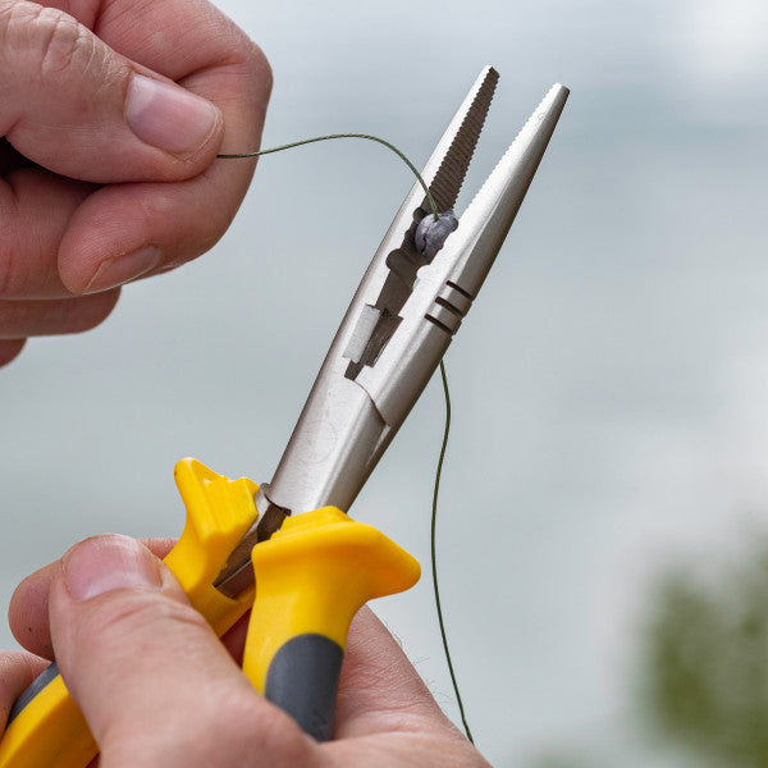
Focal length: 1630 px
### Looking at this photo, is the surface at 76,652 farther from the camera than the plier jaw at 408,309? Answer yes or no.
No.

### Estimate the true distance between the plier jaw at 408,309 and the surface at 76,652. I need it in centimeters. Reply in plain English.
In the real scene, the plier jaw at 408,309 and the surface at 76,652 are separated by 8.2 cm, point to point.

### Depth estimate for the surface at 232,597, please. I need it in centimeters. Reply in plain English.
In this image, the depth of the surface at 232,597 is roughly 27.2 cm.

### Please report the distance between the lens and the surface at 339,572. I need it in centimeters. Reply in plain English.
The camera sees the surface at 339,572 at a depth of 25.1 cm.

